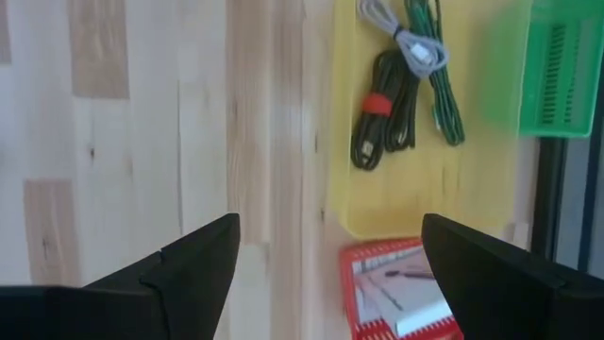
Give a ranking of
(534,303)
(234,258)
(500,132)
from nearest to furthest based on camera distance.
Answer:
(534,303) < (234,258) < (500,132)

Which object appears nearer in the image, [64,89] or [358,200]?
[64,89]

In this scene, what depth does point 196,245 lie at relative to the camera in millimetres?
78

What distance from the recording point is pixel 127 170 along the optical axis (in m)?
0.29

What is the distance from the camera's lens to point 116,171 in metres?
0.29

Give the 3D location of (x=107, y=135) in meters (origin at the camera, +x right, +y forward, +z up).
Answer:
(-0.184, 0.284, 0.035)

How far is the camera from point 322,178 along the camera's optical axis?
1.109ft

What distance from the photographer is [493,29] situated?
1.094 ft

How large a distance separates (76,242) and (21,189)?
6.6 centimetres

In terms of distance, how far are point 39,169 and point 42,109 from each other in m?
0.05

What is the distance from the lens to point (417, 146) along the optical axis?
36.0 cm

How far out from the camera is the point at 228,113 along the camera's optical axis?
0.31 metres

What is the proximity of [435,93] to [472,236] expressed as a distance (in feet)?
0.94

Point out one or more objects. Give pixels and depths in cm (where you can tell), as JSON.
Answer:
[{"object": "red basket", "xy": [396, 293], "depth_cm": 29.0}, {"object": "red tie", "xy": [377, 104]}, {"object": "green cable", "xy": [434, 76]}]

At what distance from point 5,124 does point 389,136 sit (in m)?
0.36

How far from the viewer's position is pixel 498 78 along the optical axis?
1.076 ft

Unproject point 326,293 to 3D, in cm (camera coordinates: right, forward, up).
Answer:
(2.6, 35.4, -13.9)

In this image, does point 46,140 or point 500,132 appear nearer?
point 46,140
